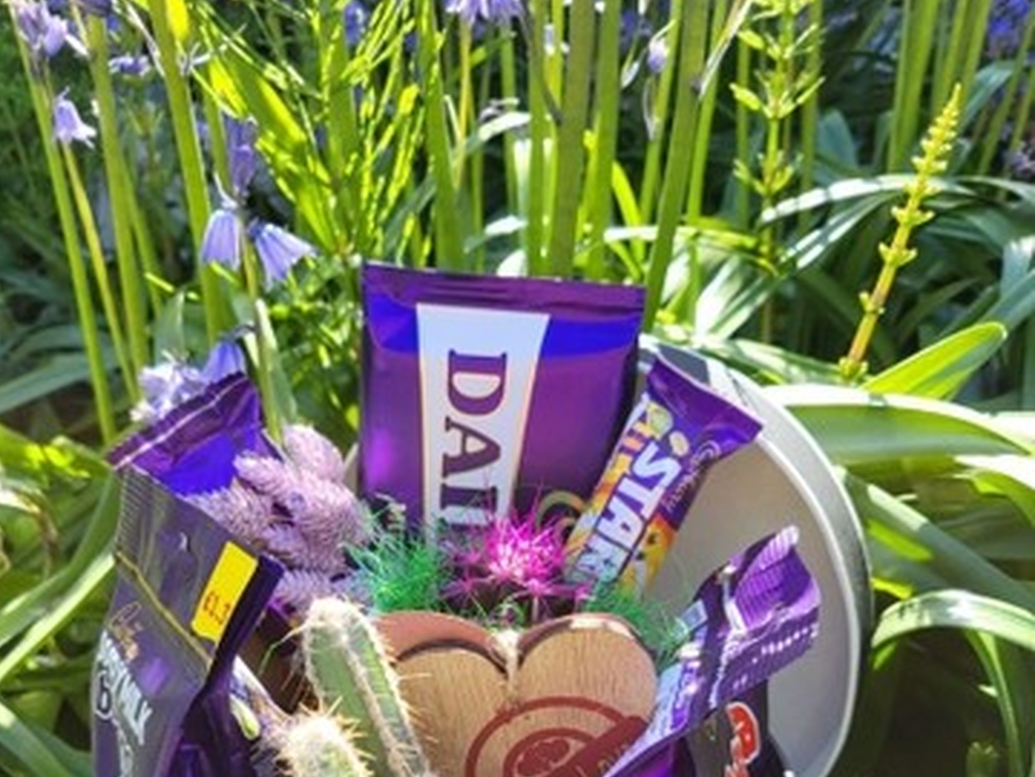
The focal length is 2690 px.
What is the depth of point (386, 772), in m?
0.714
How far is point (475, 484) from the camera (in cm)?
82.4
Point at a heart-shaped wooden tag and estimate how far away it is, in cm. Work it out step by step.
Pixel: (524, 706)
Edge pixels: (401, 677), (639, 732)
Apparent size = sqrt((639 - 401)^2 + (732 - 677)^2) = 244 px
True size: about 6.8 cm
Depth = focal length * true size / apparent size = 2690 * 6.8 / 244 = 75.0 cm
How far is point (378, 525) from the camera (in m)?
0.815
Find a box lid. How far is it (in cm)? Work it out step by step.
Pixel: (823, 548)
Edge pixels: (720, 364), (835, 761)
Apparent size = sqrt((835 - 720)^2 + (761 - 364)^2) = 413 px
True size: about 13.0 cm
Depth = focal length * true size / apparent size = 2690 * 13.0 / 413 = 84.7 cm
